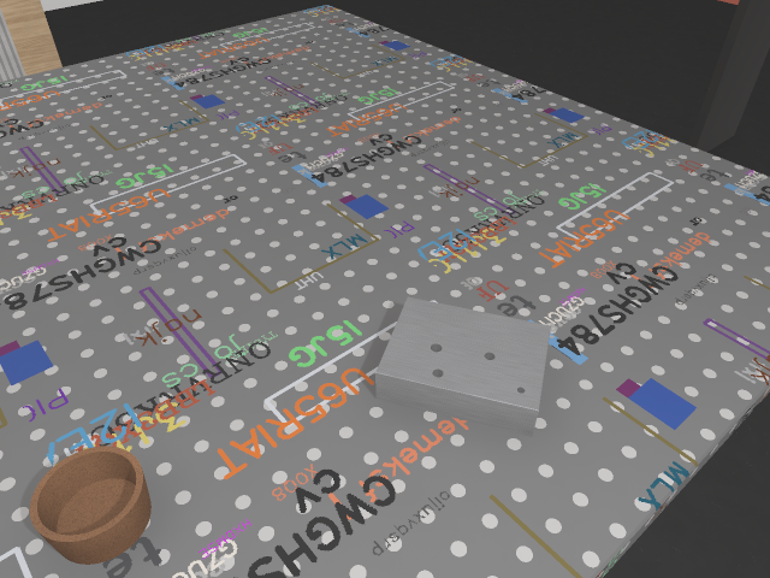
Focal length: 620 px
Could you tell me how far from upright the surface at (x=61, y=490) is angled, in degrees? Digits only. 5
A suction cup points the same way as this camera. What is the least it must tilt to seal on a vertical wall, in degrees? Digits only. 41
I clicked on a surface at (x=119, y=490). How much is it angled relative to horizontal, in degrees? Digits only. 0
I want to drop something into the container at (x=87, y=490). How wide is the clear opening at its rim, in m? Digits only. 0.062
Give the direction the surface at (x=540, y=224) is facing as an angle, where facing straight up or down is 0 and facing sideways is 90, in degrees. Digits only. 0
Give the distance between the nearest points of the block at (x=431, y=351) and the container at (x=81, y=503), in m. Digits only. 0.183
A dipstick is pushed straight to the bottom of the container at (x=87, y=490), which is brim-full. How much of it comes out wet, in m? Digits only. 0.030
